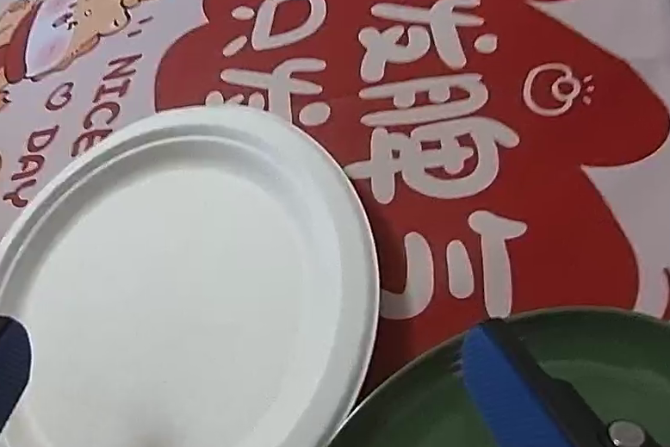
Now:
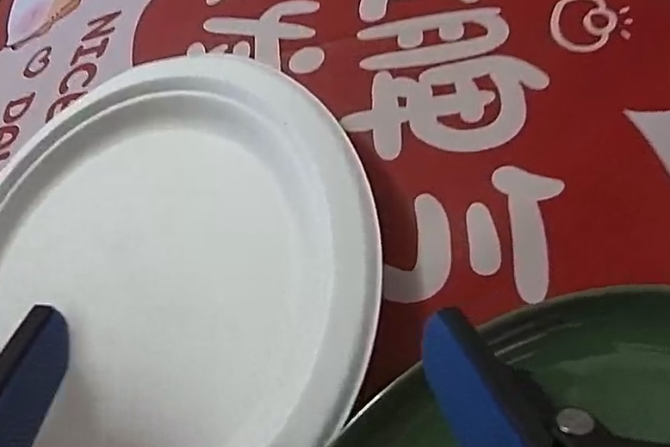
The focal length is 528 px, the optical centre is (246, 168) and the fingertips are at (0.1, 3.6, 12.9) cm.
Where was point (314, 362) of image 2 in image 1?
[324, 367]
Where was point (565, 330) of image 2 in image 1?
[536, 338]
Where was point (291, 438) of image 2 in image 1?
[305, 427]
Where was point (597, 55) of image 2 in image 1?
[561, 118]
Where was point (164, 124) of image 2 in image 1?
[186, 164]
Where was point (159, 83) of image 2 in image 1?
[182, 128]
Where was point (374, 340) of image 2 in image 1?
[372, 349]
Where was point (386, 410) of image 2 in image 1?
[382, 402]
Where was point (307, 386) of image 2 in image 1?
[318, 385]
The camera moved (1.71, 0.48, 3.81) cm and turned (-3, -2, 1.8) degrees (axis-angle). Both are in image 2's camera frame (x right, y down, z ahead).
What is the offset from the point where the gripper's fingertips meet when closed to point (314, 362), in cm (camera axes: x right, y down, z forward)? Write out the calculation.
Same point in image 1: (324, 367)
Lens distortion: too large to triangulate
Depth by eye ~ 14.7 cm
Right of the camera ~ 2.0 cm
Down from the camera ~ 5.7 cm
Offset = (right, down, depth) - fingertips = (2.0, 5.7, 14.7) - (0.1, 3.6, 12.9) = (1.9, 2.1, 1.8) cm
Would the fingertips close on that exact spot? no
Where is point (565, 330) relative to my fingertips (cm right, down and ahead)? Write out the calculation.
Same point in image 1: (536, 338)
Lens distortion: too large to triangulate
Depth by eye ~ 11.3 cm
Right of the camera ~ 8.2 cm
Down from the camera ~ 4.1 cm
Offset = (right, down, depth) - fingertips = (8.2, 4.1, 11.3) - (0.1, 3.6, 12.9) = (8.1, 0.5, -1.6) cm
Would the fingertips close on that exact spot? no
